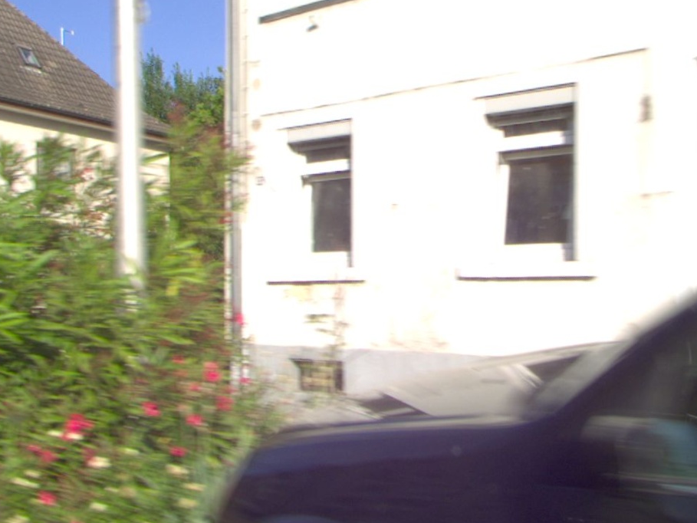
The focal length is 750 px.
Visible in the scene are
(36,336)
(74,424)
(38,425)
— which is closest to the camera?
(74,424)

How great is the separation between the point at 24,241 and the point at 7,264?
700 mm

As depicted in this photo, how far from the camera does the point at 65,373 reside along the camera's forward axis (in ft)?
12.6

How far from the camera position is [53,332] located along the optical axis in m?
3.78

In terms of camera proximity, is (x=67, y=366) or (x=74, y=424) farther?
(x=67, y=366)

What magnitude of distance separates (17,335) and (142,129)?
4.13 ft

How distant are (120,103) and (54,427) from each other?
1682 millimetres

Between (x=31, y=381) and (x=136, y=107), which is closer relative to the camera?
(x=31, y=381)

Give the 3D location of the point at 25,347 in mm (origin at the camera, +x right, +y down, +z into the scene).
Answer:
(-1606, 421, 3846)

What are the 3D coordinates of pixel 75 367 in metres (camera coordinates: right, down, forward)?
(-1.37, 0.52, 3.85)

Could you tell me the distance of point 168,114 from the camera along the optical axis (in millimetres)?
4529

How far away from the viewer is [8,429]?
3765 millimetres

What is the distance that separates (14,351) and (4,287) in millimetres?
373

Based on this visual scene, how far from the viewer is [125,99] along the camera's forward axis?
13.9 feet

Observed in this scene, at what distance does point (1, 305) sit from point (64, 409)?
1.84ft

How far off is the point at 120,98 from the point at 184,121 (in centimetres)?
44

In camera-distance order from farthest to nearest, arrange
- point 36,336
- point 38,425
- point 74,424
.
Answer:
1. point 38,425
2. point 36,336
3. point 74,424

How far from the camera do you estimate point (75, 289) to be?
3.79m

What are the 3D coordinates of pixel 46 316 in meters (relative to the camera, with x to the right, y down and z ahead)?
(-1.65, 0.30, 4.23)

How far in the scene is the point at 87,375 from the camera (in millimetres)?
3897

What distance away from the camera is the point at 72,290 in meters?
4.08

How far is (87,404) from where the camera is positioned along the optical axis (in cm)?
389

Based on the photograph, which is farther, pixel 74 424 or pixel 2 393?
pixel 2 393
